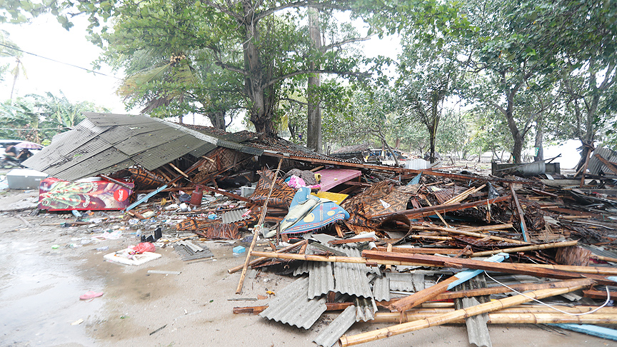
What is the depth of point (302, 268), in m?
3.63
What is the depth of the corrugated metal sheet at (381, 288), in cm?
306.6
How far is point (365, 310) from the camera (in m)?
2.74
